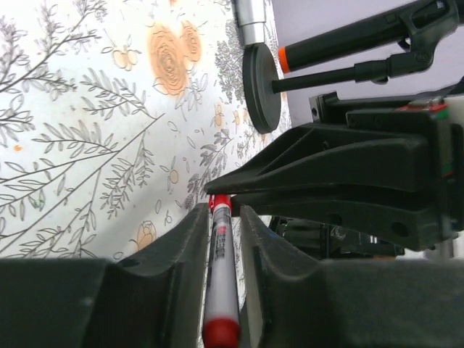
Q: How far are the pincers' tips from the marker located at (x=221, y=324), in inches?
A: around 3 in
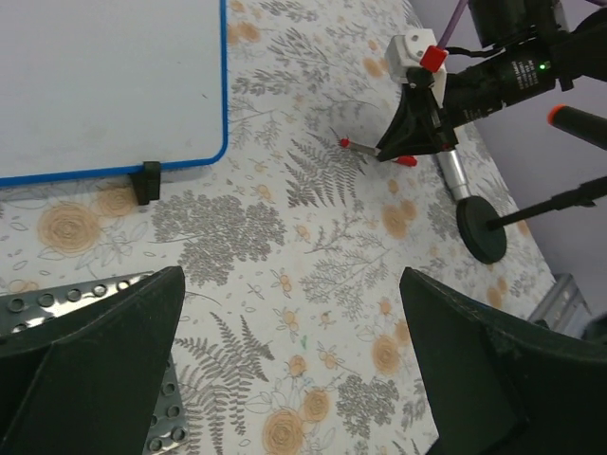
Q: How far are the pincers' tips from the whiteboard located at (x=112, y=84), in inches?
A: around 8 in
